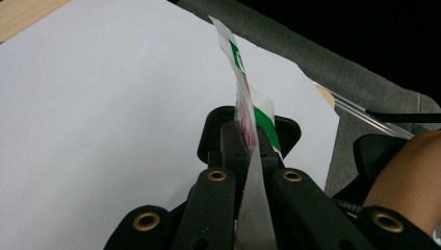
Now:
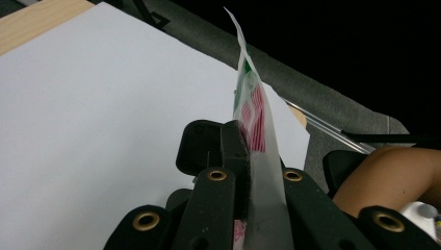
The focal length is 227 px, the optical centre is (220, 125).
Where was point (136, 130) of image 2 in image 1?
[153, 115]
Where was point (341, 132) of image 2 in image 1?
[366, 112]
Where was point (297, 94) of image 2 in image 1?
[319, 71]
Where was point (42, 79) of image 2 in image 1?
[54, 62]
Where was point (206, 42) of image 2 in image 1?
[222, 17]
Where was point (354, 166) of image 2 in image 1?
[391, 152]
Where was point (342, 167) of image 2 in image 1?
[377, 153]
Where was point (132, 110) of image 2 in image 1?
[148, 94]
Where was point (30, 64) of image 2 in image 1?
[41, 45]
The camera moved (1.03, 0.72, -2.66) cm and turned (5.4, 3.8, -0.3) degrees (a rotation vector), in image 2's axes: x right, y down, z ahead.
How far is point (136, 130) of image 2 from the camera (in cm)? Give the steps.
Match in image 1: (153, 115)
Lens distortion: small
With the camera's turn undone = (153, 115) rotated by (-5.4, -3.8, 0.3) degrees = (136, 136)
Shift in y = 136 - 130 = 6 px, too small to triangulate
Depth by eye: about 34.0 cm
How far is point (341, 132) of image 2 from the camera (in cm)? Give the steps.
Match in image 1: (366, 112)
Lens distortion: small
With the camera's turn undone = (366, 112) rotated by (-5.4, -3.8, 0.3) degrees = (345, 134)
Shift in x = 345 - 341 = 4 px, too small to triangulate
Depth by eye: about 136.7 cm
